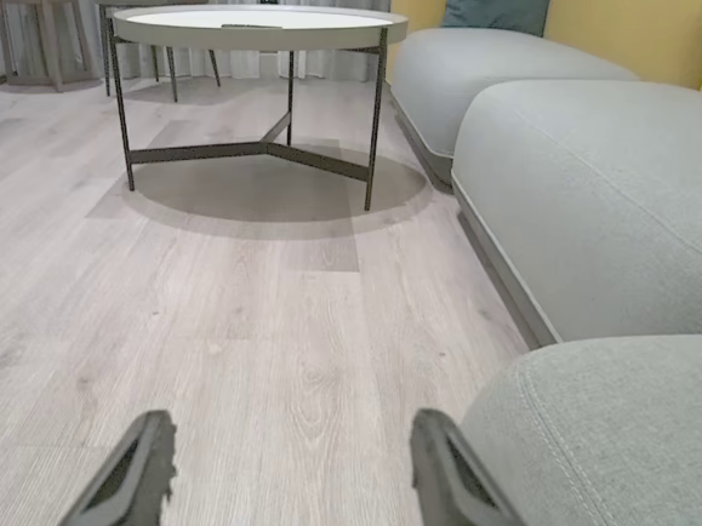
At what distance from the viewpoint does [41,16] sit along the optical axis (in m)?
3.32

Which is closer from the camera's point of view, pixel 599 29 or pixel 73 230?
pixel 73 230

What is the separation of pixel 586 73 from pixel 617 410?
60.56 inches

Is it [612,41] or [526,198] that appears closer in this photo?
[526,198]

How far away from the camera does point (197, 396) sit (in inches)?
36.72

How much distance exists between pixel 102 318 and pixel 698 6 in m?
1.70

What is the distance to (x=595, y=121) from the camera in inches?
44.88

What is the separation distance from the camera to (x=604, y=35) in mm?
2227

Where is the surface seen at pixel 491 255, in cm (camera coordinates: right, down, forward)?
(29.8, -1.2, 133.7)

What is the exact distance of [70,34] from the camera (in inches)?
136.34

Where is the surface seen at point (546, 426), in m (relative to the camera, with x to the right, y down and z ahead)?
(0.133, 0.113, 0.417)

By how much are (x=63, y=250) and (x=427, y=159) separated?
1.18 metres

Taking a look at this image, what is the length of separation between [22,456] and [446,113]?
4.813 ft

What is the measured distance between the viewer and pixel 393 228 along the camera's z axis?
1.63 m

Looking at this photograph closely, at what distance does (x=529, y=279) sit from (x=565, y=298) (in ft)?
0.53

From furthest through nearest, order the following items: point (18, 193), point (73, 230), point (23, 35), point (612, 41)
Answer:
point (23, 35) → point (612, 41) → point (18, 193) → point (73, 230)

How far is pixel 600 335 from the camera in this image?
0.81 metres

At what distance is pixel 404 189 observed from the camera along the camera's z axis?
6.275ft

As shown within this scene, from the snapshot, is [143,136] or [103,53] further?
[103,53]

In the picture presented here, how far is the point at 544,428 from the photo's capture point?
16.41 inches

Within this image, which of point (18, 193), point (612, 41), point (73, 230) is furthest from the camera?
point (612, 41)

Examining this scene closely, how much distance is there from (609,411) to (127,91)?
332.9 cm

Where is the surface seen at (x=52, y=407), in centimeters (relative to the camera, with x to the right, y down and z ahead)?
(-47.1, 22.8, 88.6)
